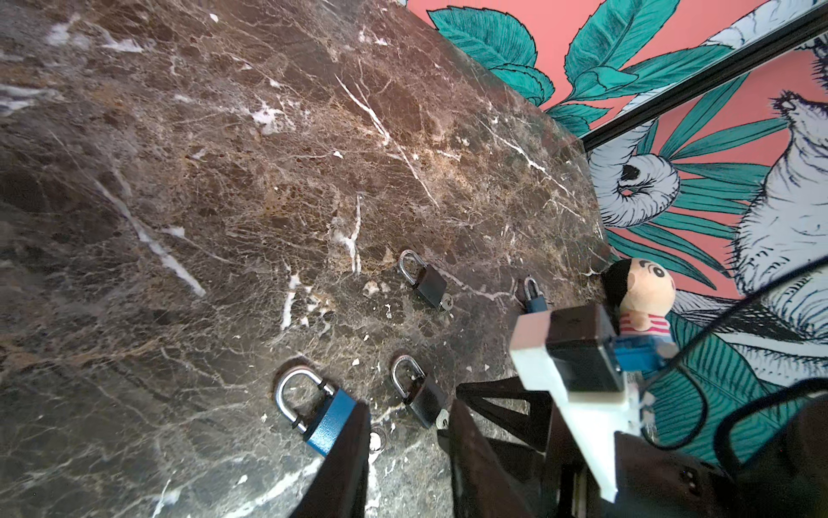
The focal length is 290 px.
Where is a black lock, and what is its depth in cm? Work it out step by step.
Position in the image: (424, 398)
Edges: (393, 361), (439, 415)
Span in the image = √((439 − 393)² + (415 − 361)²) = 71 px
Physical span ≈ 6.2 cm
Depth = focal length × physical span ÷ span in the image = 290 × 6.2 ÷ 71 = 25.3 cm
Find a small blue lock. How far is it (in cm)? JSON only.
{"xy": [320, 434], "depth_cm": 19.4}
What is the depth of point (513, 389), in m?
0.219
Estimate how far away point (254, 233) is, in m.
0.214
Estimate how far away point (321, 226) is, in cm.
24.7
